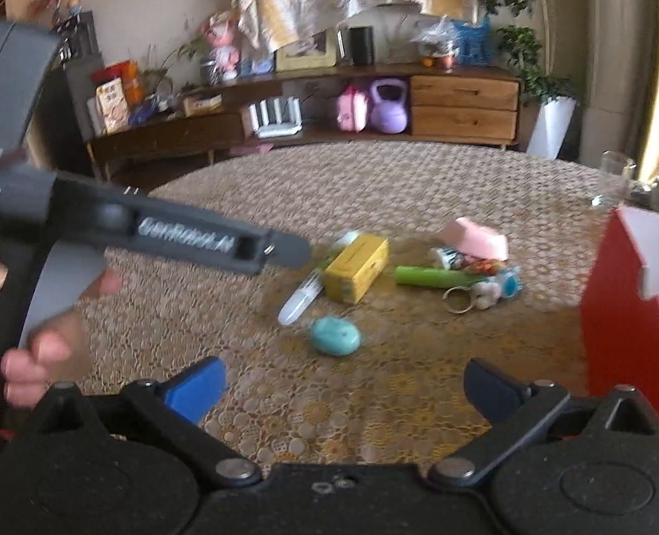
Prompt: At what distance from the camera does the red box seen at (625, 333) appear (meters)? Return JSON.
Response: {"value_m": 0.187}

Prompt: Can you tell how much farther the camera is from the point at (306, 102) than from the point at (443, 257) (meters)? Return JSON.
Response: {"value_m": 1.533}

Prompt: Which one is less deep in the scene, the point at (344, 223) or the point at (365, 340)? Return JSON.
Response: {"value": "point at (365, 340)"}

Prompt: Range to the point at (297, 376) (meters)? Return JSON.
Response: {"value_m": 0.280}

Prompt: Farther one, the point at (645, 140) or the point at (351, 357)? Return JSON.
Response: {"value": "point at (645, 140)"}

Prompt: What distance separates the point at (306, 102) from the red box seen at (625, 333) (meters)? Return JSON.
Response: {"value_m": 1.952}

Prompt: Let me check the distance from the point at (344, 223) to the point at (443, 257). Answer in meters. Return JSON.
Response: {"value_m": 0.149}

